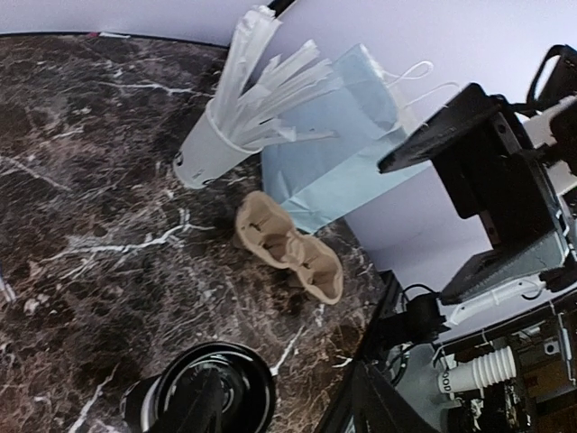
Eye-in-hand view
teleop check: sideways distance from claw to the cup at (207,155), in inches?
4in to the left

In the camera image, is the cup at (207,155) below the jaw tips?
no

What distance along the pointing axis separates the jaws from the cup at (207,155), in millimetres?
297mm

